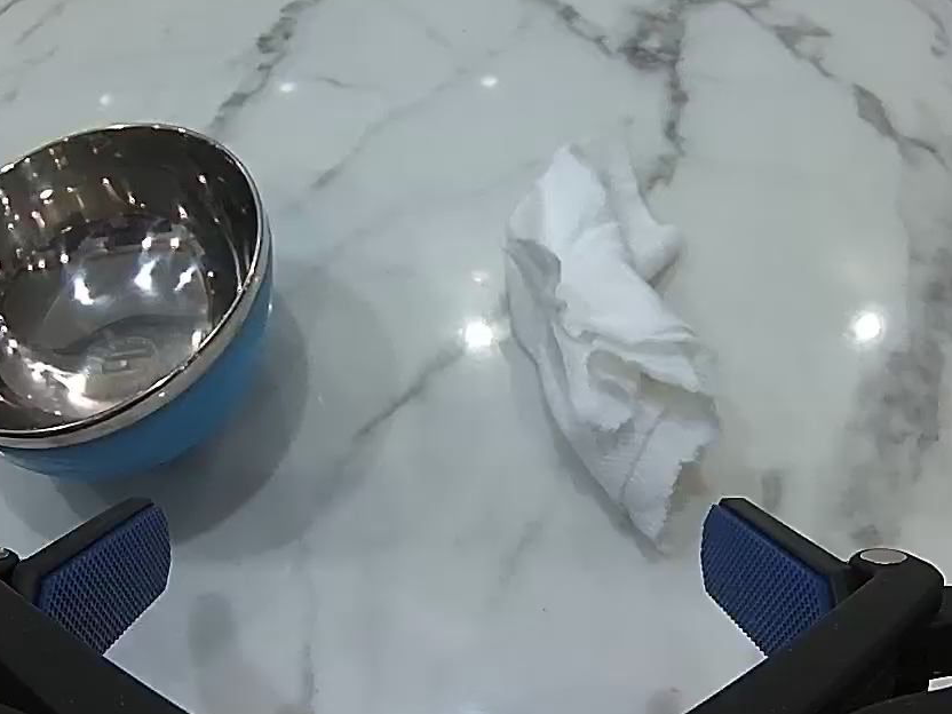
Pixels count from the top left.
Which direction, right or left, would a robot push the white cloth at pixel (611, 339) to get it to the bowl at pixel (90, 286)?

left

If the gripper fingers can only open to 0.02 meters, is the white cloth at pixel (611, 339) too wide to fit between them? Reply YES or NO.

YES

